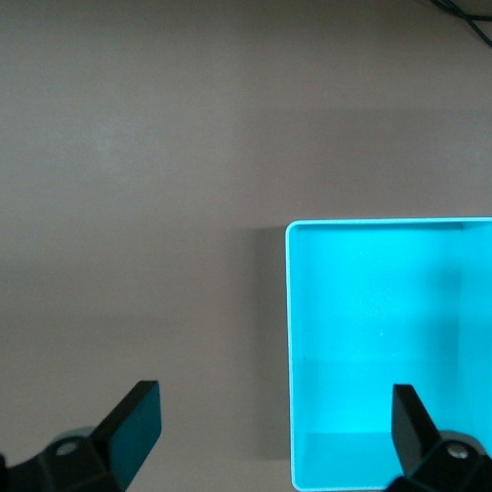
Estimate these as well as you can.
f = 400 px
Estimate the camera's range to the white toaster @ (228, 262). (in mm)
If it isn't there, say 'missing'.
missing
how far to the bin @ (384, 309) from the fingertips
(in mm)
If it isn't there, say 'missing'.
Around 392 millimetres
